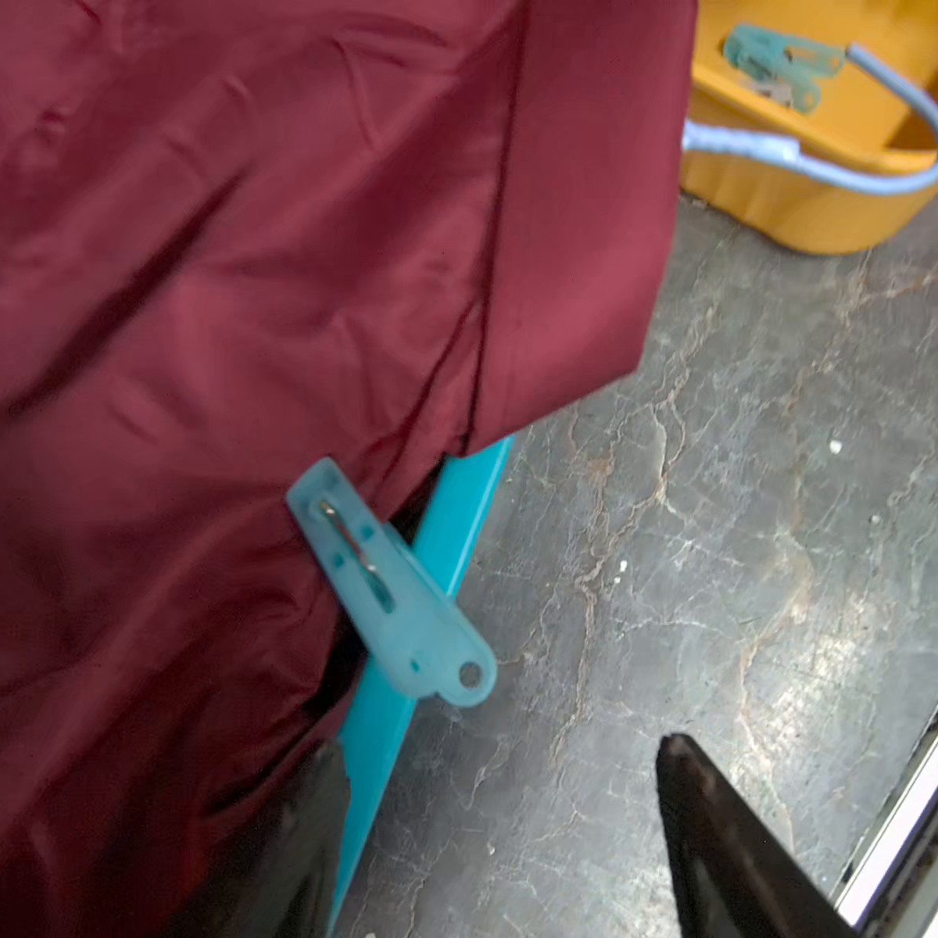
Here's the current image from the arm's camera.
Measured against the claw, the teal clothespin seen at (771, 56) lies right.
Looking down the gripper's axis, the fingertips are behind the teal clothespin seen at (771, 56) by 10.1 in.
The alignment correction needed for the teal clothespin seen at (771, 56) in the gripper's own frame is 5.3 in to the right and 5.5 in up.
